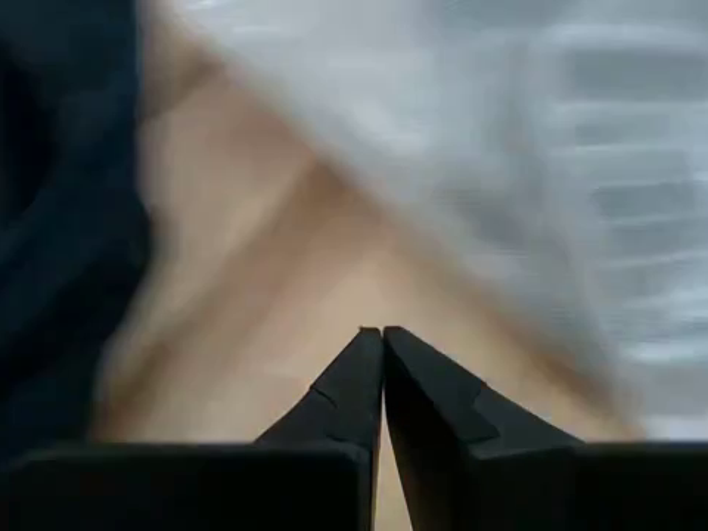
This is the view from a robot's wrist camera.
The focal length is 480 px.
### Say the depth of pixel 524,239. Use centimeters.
22.3 centimeters

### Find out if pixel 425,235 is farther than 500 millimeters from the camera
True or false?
false

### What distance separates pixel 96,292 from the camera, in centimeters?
16.7 centimeters

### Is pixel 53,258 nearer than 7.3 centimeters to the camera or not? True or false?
false

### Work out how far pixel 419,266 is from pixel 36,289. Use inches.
5.8 inches

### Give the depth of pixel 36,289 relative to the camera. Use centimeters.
16.0 centimeters

